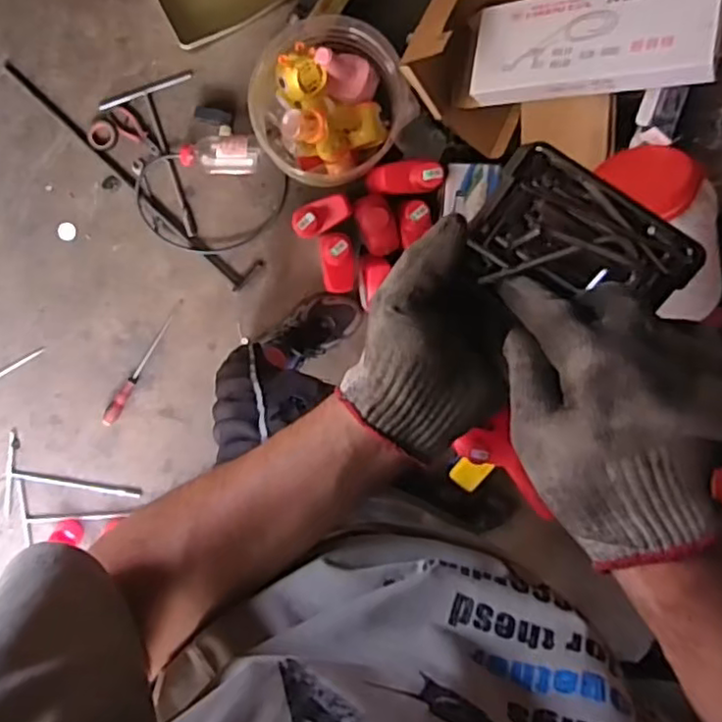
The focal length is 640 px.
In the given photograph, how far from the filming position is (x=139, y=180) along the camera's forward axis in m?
1.252

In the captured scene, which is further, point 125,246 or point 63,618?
point 125,246

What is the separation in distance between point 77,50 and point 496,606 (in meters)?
1.315

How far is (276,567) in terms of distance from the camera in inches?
15.31

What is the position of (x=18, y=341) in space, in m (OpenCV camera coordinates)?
(-0.762, -0.043, 1.315)

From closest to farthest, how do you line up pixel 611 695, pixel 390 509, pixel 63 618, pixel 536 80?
pixel 63 618 → pixel 611 695 → pixel 390 509 → pixel 536 80

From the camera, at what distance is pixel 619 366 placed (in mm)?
316

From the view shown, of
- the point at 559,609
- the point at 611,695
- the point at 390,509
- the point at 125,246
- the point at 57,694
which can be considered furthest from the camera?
the point at 125,246

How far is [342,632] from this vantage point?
1.148 feet

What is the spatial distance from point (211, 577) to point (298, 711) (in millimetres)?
128

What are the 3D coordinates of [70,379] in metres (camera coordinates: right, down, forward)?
(-0.647, 0.039, 1.338)

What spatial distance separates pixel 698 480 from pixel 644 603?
62 millimetres

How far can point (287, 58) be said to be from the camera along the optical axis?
1.037 m

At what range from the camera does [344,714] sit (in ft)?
0.860

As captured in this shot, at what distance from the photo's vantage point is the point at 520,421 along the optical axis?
344 mm

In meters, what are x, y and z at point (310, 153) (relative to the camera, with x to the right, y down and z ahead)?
(-0.102, -0.394, 1.186)

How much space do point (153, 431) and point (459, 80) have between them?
0.931 meters

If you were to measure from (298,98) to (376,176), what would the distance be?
193 mm

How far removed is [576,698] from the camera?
318 mm

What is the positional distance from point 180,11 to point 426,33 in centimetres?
53.5

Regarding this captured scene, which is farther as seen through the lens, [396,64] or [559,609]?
[396,64]

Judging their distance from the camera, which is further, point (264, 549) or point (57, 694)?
point (264, 549)

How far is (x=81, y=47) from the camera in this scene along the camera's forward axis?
120.8 cm
